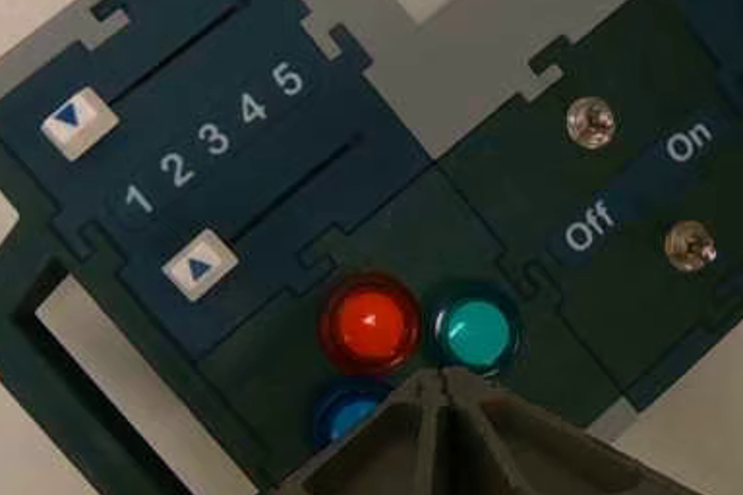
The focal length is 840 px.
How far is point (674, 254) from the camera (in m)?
0.283
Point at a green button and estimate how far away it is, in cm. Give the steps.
Position in the image: (478, 337)
Endpoints: (442, 335), (513, 335)
Size in pixels = 513 - 442 = 71 px
Actual size ≈ 2.3 cm
Distance from the camera = focal length × actual size / size in pixels = 840 × 2.3 / 71 = 27.2 cm
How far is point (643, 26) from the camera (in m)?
0.284
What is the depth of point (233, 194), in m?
0.262
